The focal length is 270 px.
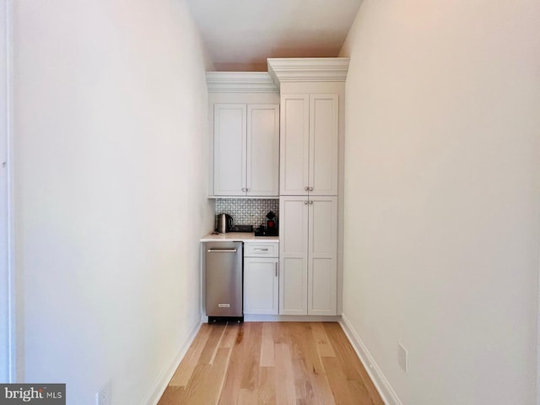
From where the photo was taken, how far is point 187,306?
242 centimetres

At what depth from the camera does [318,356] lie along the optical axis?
2.26 m

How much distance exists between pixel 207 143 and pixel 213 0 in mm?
1338

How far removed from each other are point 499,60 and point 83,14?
1.52 meters

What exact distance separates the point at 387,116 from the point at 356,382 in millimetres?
1878

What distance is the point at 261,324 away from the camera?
2881mm

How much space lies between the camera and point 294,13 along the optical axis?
246 cm

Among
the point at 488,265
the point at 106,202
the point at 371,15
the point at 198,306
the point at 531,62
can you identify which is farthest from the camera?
the point at 198,306

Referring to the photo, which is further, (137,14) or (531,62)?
(137,14)

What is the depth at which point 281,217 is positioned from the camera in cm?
290

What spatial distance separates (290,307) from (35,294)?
2.41m

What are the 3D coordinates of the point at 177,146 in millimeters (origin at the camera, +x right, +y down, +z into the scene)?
(-743, -451, 2164)

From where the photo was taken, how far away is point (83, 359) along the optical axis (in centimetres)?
108

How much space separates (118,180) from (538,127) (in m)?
1.60

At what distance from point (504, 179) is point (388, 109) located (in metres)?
1.05

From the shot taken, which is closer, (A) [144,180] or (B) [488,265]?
(B) [488,265]

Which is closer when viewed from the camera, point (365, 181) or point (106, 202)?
point (106, 202)

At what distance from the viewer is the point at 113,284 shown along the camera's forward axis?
1260 mm

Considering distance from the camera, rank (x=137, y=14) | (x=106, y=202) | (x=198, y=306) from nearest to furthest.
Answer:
(x=106, y=202) → (x=137, y=14) → (x=198, y=306)

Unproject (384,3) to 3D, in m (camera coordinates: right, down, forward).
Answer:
(0.78, -1.36, 1.85)

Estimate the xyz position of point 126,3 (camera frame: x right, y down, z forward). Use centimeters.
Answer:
(-72, -100, 135)

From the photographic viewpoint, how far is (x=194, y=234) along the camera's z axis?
2650mm

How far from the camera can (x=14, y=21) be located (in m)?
0.78
